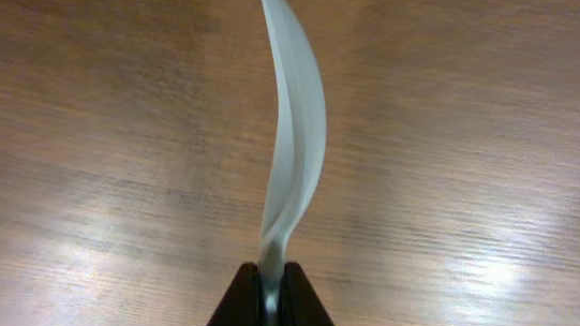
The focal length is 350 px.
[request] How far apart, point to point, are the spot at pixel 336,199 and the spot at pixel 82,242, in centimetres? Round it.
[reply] 11 centimetres
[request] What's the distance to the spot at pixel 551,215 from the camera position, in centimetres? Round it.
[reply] 13 centimetres
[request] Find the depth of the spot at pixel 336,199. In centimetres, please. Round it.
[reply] 13 centimetres
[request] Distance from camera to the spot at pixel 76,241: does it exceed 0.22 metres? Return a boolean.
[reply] False
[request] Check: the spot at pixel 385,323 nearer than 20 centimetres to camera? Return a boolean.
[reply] True
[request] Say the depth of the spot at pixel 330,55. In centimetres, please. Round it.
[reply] 11 centimetres
